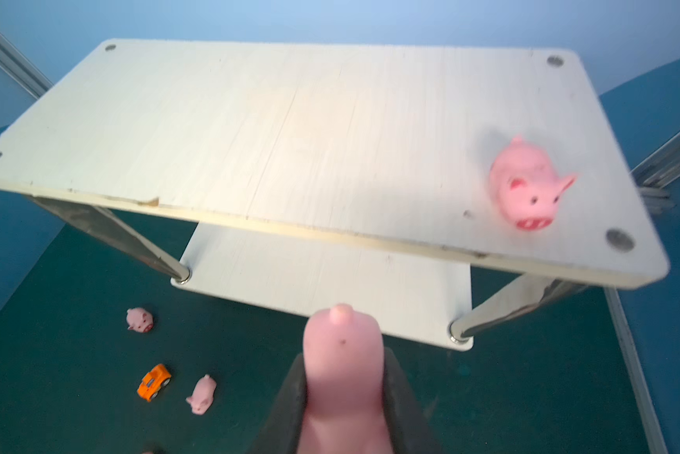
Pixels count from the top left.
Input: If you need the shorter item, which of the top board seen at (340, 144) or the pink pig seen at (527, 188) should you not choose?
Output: the top board
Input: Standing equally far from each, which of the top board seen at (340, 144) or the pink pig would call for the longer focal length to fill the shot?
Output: the pink pig
